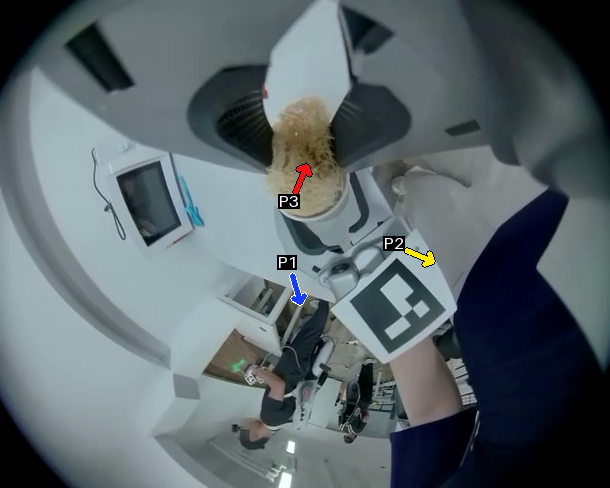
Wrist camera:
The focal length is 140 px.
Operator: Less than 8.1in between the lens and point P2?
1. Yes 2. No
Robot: 1.
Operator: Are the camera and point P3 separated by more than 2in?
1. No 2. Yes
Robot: 2.
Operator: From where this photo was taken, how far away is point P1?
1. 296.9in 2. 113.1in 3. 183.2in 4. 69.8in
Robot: 4.
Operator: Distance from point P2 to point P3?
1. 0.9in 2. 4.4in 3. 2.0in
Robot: 2.
